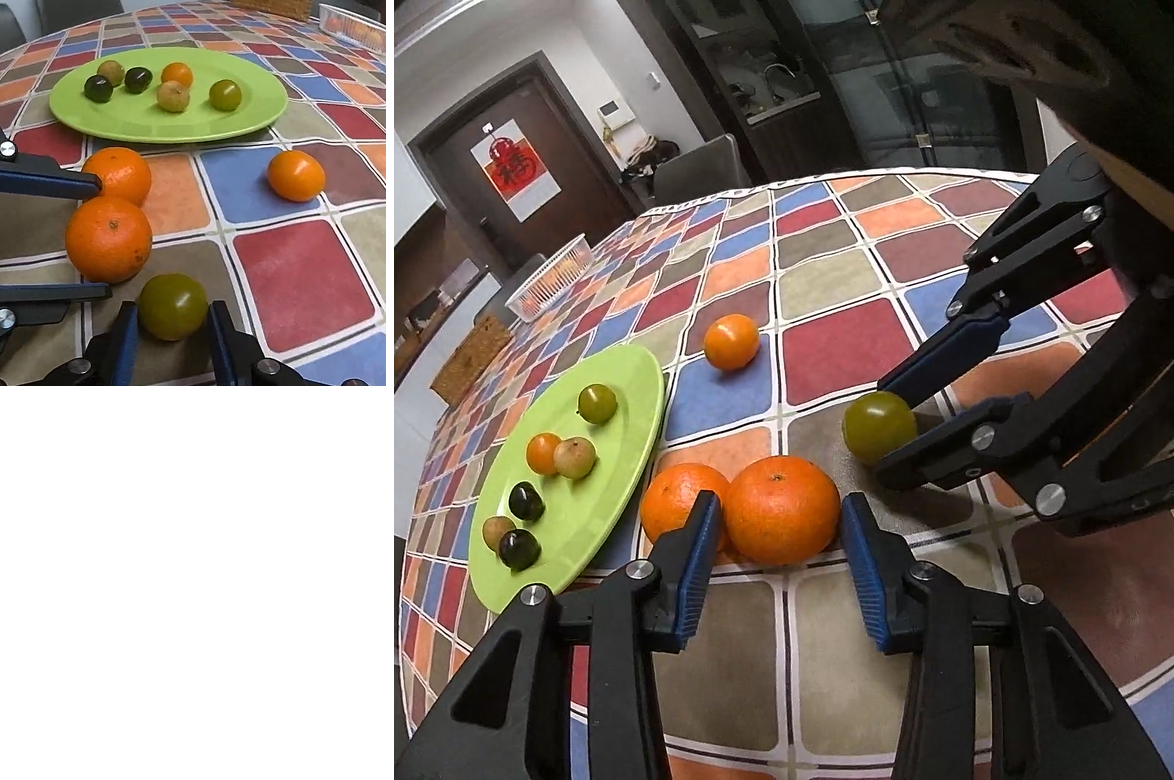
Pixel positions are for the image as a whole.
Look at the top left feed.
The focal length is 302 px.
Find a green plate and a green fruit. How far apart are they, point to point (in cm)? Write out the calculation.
Green plate: pixel (247, 107), depth ≈ 23.7 cm
Green fruit: pixel (172, 306), depth ≈ 11.1 cm
Offset in the image plane ≈ 14.7 cm
Depth offset = 23.7 - 11.1 = 12.6 cm
Distance = √(offset in the image plane² + depth offset²) = √(14.7² + 12.6²) = 19.4 cm
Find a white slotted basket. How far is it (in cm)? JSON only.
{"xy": [362, 26], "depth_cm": 49.3}
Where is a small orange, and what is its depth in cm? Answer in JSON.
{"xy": [296, 176], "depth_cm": 16.5}
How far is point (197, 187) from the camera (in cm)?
18.7
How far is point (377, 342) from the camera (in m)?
0.119
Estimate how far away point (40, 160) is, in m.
0.122
